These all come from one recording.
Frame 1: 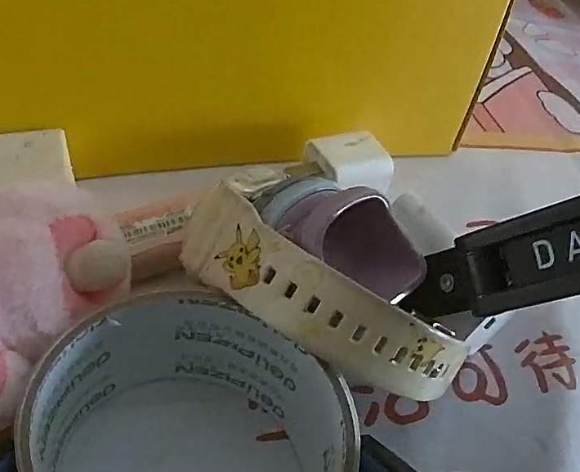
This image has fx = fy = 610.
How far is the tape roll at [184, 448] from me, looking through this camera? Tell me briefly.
Looks like 175 millimetres.
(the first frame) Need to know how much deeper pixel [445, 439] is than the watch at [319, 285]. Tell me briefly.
43 millimetres, approximately.
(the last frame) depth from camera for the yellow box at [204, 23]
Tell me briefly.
I'd say 208 millimetres.
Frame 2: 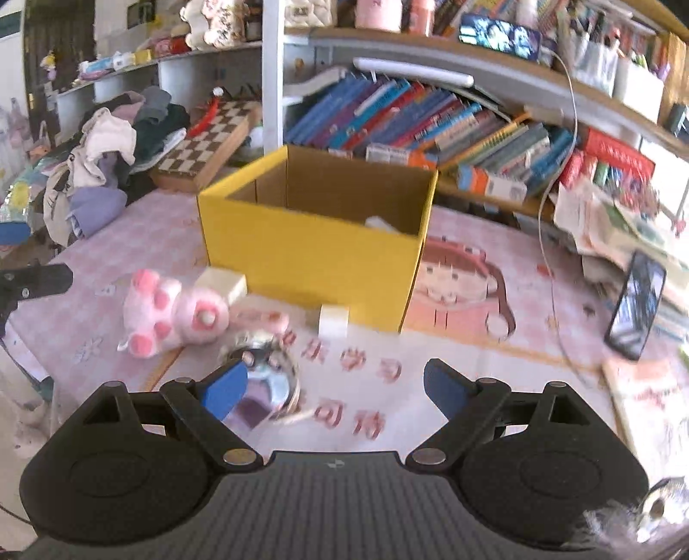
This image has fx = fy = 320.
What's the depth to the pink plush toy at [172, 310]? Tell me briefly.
It's roughly 268 millimetres from the lens.
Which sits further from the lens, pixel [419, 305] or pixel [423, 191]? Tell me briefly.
Pixel [423, 191] is farther.
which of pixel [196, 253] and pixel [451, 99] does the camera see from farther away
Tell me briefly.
The farther one is pixel [451, 99].
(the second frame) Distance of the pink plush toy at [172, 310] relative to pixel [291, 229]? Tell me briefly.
Somewhere around 135 millimetres.
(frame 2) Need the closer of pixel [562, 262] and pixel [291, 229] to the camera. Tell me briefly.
I'd say pixel [291, 229].
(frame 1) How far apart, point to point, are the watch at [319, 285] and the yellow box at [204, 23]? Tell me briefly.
Somewhere around 111 millimetres.
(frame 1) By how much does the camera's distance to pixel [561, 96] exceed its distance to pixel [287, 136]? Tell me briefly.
Just about 125 millimetres.
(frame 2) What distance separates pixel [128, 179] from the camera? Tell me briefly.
It's 558 millimetres away.
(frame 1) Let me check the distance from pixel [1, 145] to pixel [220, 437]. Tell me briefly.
The distance is about 135 millimetres.
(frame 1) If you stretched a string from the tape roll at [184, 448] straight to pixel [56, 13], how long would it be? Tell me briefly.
Looks like 150 millimetres.
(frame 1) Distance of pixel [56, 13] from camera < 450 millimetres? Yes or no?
Yes.
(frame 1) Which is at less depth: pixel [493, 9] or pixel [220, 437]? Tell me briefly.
Pixel [220, 437] sits closer.
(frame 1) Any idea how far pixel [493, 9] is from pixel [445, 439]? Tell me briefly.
approx 168 millimetres
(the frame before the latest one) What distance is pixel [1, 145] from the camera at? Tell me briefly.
Somewhere near 211 millimetres.
